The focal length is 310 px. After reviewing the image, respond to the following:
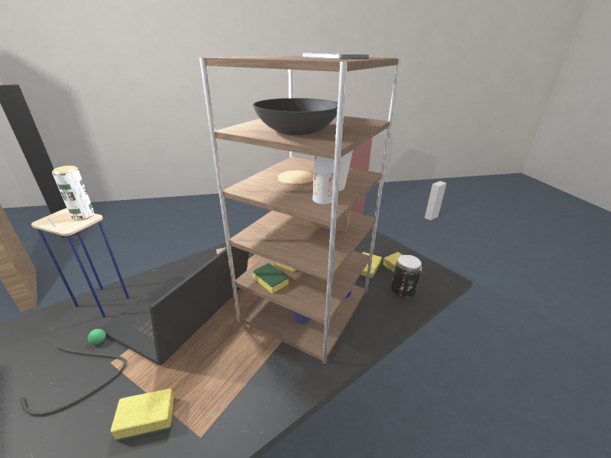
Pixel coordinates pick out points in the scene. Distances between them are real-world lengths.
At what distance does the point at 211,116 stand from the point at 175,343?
563 millimetres

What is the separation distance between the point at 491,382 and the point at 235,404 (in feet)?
4.36

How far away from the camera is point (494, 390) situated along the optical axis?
55.89 inches

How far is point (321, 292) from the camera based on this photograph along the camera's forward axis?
0.80m

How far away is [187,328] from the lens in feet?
2.67

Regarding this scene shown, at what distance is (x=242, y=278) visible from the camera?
844mm

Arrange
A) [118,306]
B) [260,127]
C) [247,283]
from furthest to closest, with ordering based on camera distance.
1. [118,306]
2. [247,283]
3. [260,127]

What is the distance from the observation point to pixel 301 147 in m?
0.54

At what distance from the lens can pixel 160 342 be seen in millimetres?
725

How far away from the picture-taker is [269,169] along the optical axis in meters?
0.82

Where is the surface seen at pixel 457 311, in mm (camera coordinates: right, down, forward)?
(911, 495, 1844)

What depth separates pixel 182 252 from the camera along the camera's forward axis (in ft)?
7.71

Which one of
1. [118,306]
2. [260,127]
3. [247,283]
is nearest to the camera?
[260,127]

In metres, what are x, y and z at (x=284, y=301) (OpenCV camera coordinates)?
(-0.052, 0.180, 0.770)

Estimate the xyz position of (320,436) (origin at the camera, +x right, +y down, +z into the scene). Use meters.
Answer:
(0.060, 0.837, 1.245)

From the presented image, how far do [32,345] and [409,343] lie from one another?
1.55 m

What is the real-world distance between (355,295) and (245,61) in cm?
72.3

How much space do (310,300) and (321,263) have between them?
0.14 meters

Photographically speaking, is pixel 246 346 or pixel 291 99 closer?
pixel 291 99

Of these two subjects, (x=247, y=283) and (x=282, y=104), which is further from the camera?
(x=247, y=283)

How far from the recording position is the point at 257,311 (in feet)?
3.02

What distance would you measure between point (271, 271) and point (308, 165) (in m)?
0.31
